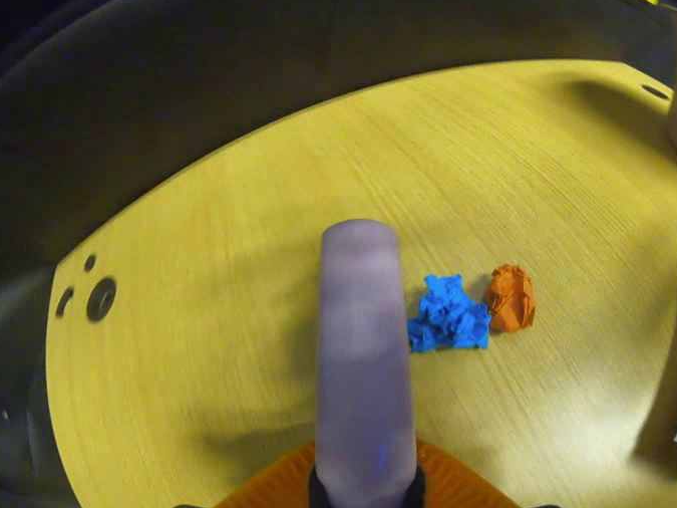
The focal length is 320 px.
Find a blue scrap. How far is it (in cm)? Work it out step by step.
Location: (449, 323)
Edge pixels: (418, 314), (487, 309)
Span in pixels = sqrt((487 - 418)^2 + (314 - 309)^2) = 69 px
Real span ≈ 3.7 cm
Distance = focal length * real span / span in pixels = 320 * 3.7 / 69 = 17.2 cm
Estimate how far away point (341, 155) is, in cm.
24.4
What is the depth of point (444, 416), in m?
0.15
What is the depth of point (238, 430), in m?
0.17
